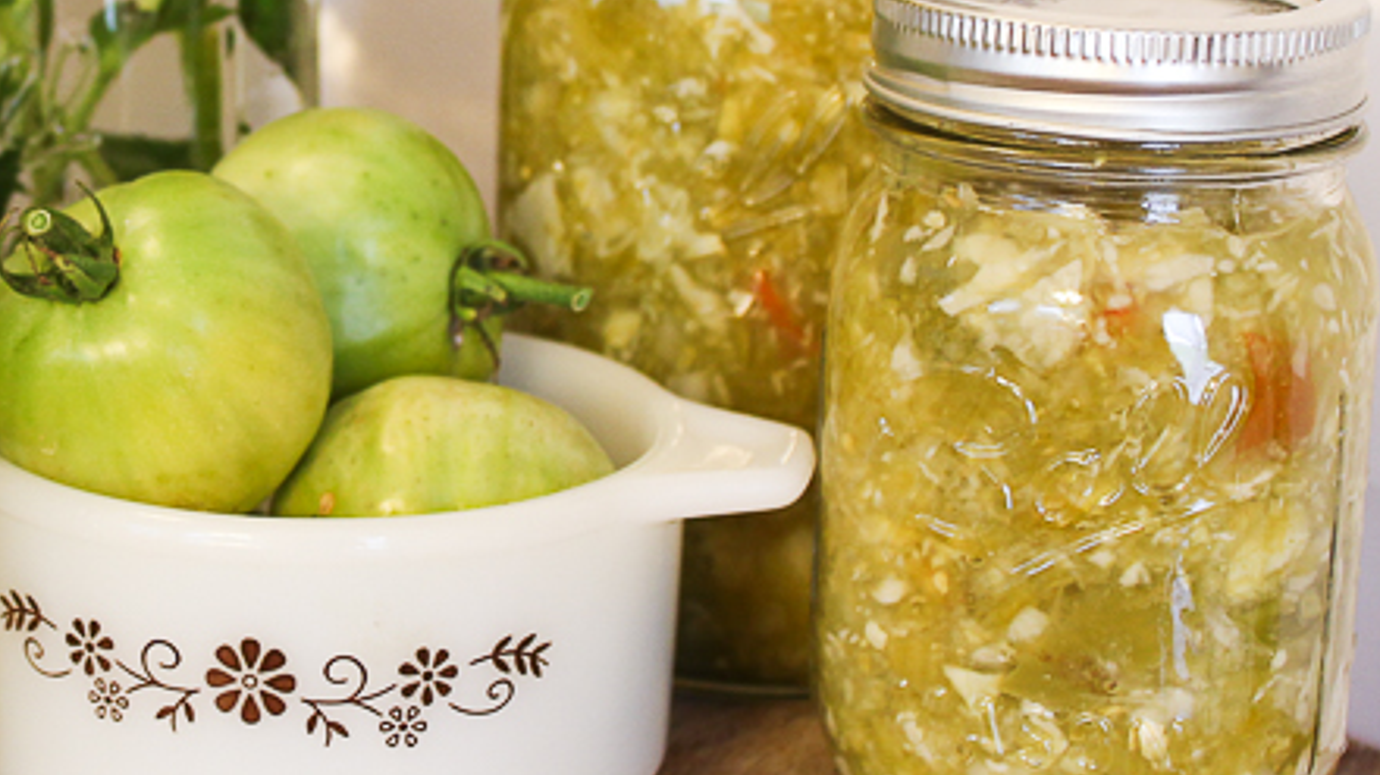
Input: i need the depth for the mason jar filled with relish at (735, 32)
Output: approx. 54.7 cm
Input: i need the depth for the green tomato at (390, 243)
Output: approx. 53.9 cm
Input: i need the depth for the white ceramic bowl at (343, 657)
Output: approx. 49.0 cm
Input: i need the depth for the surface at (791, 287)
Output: approx. 55.7 cm
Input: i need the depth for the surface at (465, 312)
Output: approx. 54.5 cm
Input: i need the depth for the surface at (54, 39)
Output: approx. 58.3 cm
